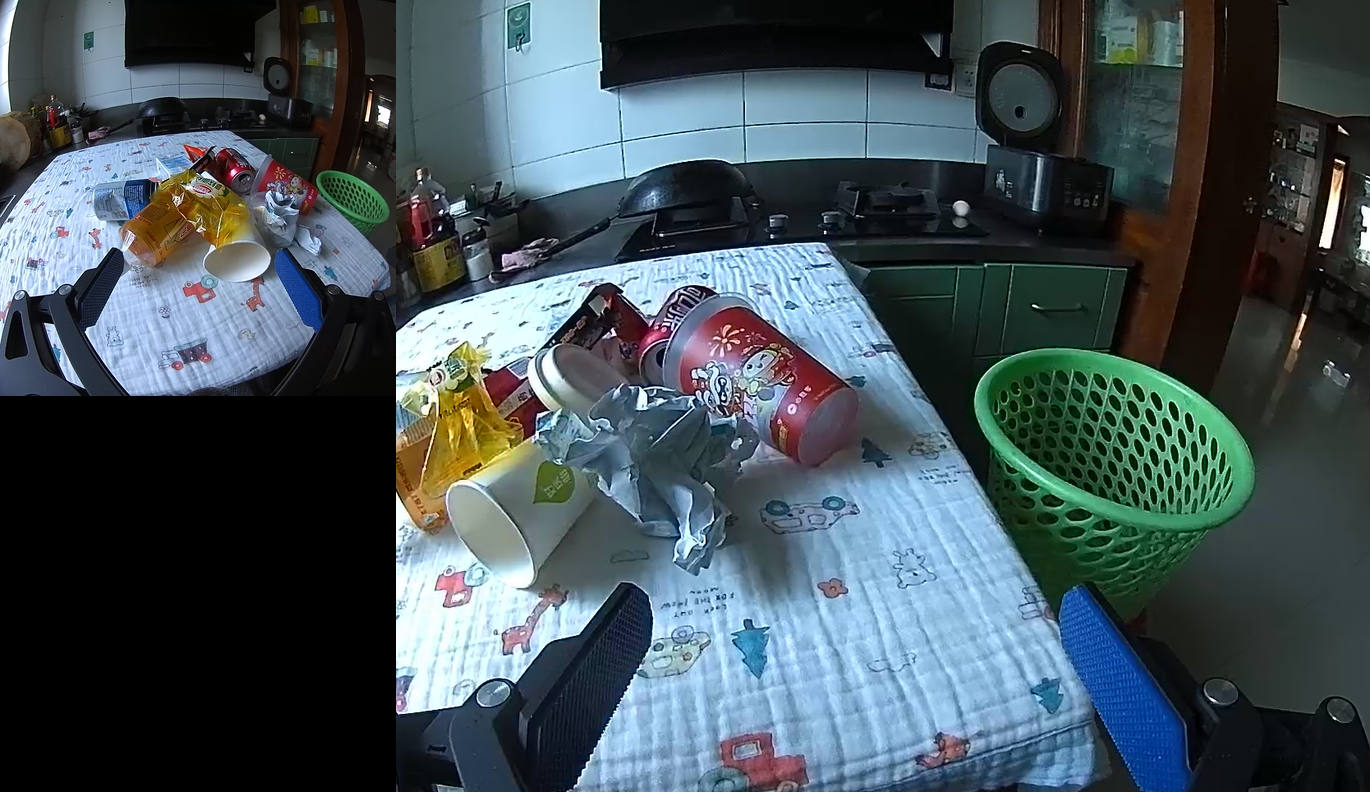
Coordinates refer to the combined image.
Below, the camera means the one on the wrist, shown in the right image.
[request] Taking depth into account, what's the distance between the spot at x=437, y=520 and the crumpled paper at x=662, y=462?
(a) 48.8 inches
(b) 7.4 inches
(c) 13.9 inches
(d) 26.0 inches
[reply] (b)
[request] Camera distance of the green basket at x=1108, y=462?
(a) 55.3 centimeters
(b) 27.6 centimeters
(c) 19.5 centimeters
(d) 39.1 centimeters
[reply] (a)
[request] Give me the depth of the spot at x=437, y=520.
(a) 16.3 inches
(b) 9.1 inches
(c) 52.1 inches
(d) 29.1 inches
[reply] (b)
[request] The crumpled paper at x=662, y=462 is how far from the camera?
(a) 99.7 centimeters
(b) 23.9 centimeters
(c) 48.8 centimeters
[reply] (b)
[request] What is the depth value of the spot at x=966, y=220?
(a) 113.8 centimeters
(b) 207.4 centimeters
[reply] (a)
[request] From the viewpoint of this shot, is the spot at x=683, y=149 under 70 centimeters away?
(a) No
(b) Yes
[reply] (a)
